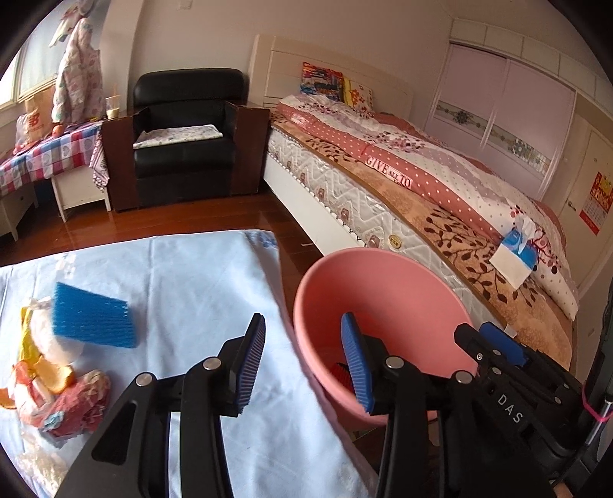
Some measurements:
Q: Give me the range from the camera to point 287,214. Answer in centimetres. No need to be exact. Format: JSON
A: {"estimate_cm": 133}
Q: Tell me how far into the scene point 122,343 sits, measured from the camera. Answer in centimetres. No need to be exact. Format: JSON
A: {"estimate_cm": 17}
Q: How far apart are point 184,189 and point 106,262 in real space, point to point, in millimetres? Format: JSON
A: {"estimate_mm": 1074}
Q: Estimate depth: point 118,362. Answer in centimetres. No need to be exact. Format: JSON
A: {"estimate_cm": 16}
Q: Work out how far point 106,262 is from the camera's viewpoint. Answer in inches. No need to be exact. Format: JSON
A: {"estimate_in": 9}
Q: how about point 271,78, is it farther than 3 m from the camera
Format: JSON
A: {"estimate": false}
